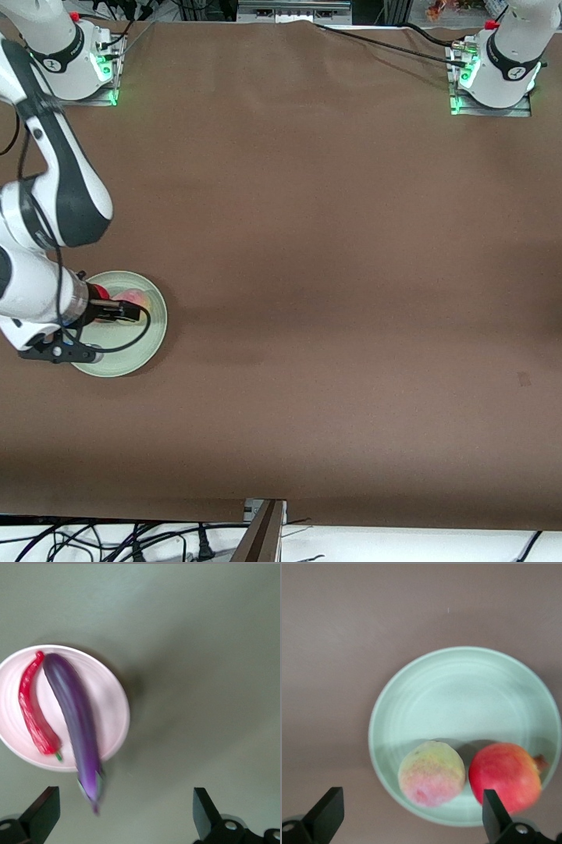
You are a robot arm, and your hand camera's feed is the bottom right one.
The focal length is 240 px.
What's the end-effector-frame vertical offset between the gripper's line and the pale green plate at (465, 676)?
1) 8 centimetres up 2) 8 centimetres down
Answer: 1) 8 centimetres up
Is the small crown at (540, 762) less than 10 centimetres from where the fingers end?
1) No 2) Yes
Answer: 1) No
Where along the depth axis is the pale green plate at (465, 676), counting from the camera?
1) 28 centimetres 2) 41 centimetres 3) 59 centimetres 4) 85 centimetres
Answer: 1) 28 centimetres
